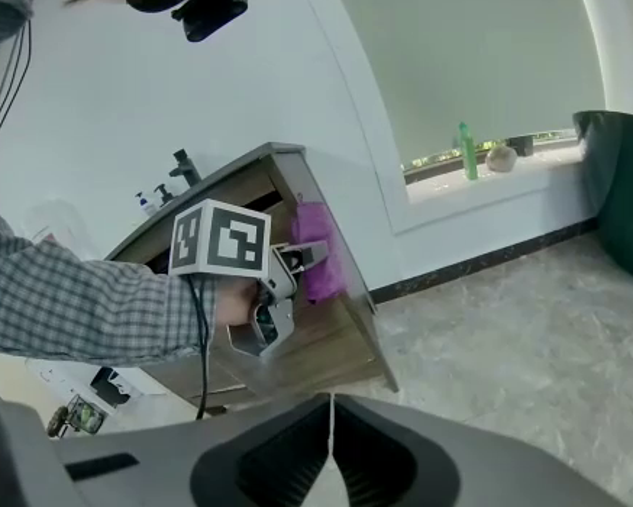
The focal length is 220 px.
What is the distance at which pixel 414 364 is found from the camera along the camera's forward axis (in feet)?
2.27

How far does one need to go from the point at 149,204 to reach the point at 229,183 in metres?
0.77

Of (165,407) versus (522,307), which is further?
(165,407)

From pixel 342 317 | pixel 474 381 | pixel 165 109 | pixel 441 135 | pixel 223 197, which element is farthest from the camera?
pixel 441 135

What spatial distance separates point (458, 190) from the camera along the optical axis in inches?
31.51

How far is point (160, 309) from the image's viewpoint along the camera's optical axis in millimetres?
170

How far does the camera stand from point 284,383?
55.8 centimetres

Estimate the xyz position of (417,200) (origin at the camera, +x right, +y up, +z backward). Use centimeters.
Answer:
(40.6, 22.2, -83.5)

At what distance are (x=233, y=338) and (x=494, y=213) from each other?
1.11 m

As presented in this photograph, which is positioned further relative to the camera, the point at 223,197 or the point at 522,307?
the point at 522,307

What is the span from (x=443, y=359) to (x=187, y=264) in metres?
0.83

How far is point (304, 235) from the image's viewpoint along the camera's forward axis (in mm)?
324

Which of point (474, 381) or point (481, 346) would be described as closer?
point (474, 381)

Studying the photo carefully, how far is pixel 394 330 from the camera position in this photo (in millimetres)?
867

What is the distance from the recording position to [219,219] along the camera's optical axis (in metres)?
0.19

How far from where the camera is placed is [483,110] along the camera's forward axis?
776 mm

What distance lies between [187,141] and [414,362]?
3.945 feet

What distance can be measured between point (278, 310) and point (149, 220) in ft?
1.09

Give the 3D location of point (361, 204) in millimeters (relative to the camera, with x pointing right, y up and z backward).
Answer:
(175, 194, -853)

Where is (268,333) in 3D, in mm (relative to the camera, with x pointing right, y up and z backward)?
(-57, -94, -243)

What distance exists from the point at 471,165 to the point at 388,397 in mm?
997

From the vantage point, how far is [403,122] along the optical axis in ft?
2.75

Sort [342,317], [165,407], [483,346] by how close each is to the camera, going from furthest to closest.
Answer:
[165,407] → [483,346] → [342,317]
